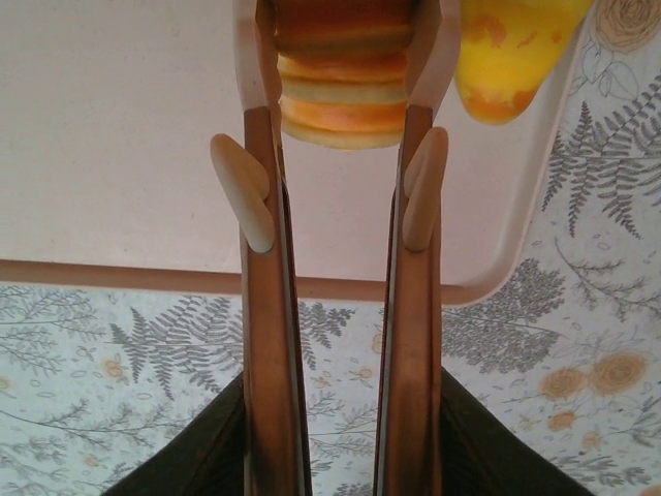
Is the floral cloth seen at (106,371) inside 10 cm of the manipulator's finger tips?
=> No.
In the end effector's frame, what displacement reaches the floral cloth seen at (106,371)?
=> Left 15.4 cm / down 12.1 cm / forward 13.2 cm.
